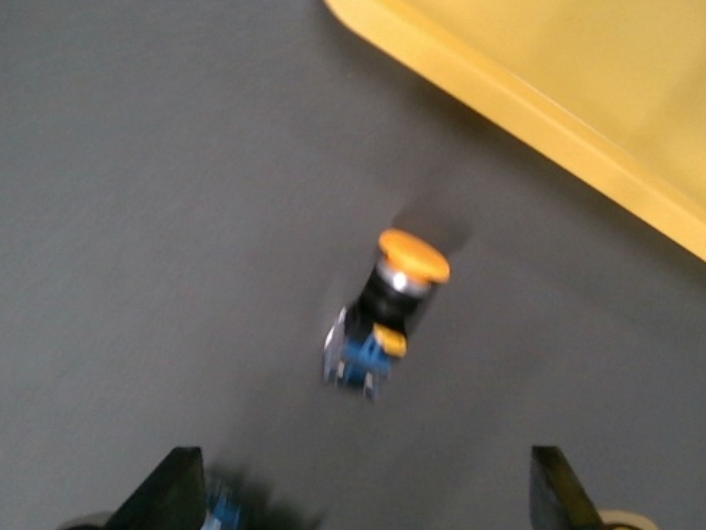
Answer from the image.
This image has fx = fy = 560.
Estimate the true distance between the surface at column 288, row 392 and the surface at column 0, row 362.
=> approximately 14.9 cm
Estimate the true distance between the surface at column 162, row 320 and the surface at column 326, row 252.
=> approximately 9.3 cm
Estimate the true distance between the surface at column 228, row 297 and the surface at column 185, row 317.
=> approximately 2.5 cm
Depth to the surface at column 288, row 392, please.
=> approximately 31.4 cm
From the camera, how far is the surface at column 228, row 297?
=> approximately 29.4 cm
